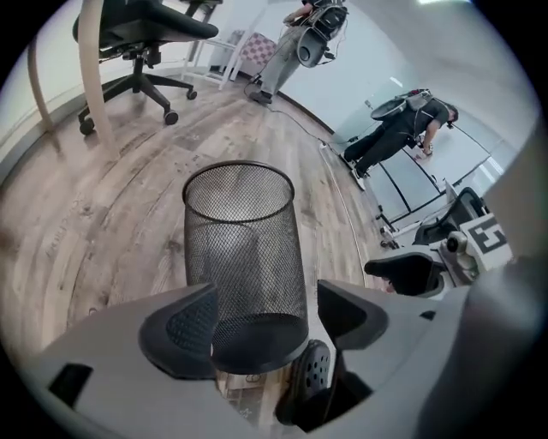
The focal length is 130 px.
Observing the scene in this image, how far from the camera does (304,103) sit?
201.0 cm

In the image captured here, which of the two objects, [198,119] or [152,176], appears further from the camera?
[198,119]

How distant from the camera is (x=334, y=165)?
4.124 ft

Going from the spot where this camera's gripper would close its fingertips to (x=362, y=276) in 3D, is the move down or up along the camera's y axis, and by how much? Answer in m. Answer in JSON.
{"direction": "down", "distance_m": 0.264}

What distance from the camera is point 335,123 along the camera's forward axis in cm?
221.1

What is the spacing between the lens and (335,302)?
6.3cm

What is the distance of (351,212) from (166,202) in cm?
108.2

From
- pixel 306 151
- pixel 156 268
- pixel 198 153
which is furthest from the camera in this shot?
pixel 306 151

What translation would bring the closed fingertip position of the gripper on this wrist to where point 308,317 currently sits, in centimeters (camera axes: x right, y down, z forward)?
(11.4, 25.8, 23.8)

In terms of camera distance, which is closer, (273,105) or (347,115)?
(273,105)

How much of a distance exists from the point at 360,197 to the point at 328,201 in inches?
31.73

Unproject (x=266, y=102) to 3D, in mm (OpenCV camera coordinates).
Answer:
(-44, -1342, 1168)

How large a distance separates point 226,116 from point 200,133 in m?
0.311

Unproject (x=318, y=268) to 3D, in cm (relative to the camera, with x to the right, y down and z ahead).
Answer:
(18.6, 18.6, 46.3)

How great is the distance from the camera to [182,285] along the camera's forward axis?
235 millimetres

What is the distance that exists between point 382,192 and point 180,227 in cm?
256.9

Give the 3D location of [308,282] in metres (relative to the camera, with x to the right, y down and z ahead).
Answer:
(0.131, 0.214, 0.411)

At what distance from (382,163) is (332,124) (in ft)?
4.573

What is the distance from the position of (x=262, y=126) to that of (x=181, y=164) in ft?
2.276

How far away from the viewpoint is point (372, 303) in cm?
4.2

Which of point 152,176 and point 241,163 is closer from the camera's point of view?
point 241,163

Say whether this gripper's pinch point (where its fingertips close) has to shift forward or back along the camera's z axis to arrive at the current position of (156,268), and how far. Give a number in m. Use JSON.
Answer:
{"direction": "forward", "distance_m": 0.108}

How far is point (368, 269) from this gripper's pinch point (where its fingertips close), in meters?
0.140

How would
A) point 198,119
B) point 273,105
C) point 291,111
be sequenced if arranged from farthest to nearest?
point 291,111
point 273,105
point 198,119

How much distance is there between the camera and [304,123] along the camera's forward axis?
5.098ft

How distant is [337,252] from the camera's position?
0.572 m

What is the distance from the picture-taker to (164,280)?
0.716ft
